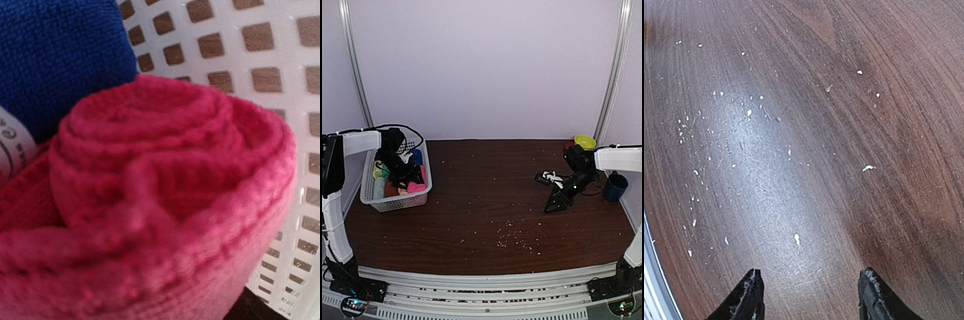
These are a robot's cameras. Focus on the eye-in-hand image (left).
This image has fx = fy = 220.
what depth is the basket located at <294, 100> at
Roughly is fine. 41 mm.
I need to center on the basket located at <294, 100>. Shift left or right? Should be right.
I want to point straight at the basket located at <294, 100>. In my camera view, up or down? Shift up.
